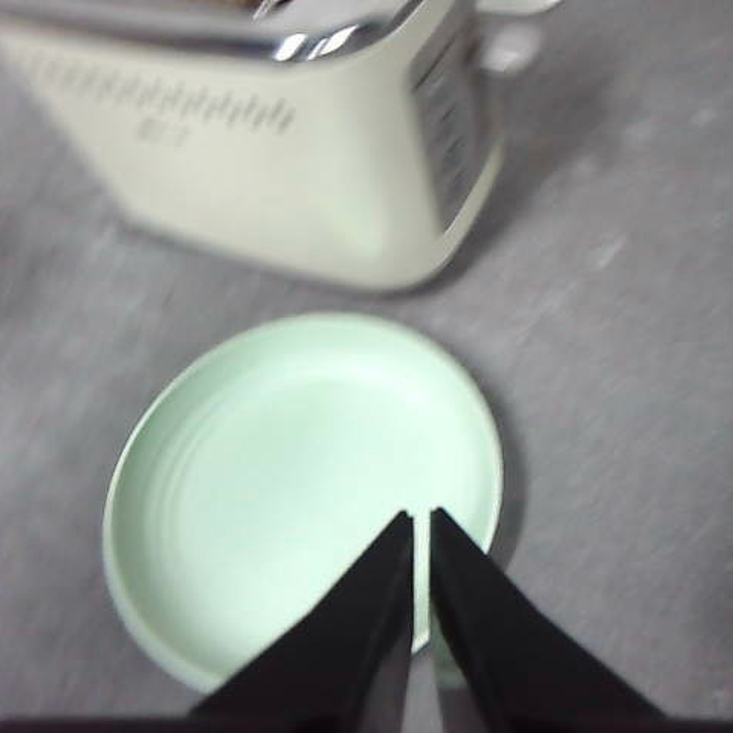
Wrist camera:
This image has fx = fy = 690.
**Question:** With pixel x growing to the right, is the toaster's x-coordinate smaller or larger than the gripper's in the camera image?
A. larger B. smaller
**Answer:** B. smaller

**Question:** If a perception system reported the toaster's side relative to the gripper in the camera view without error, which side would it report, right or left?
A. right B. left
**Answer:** B. left

